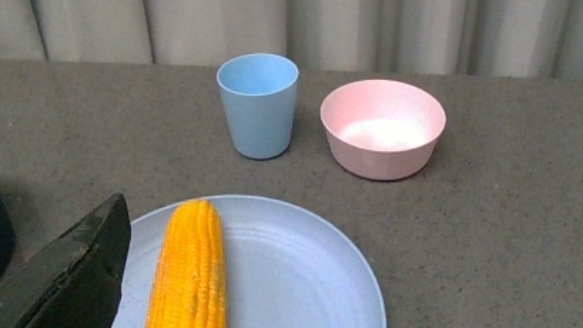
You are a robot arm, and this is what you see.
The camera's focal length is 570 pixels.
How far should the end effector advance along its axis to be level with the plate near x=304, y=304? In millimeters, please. 197 millimeters
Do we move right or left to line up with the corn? Left
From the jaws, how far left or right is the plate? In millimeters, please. Left 9 millimeters
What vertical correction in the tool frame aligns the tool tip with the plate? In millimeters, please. Down 275 millimeters
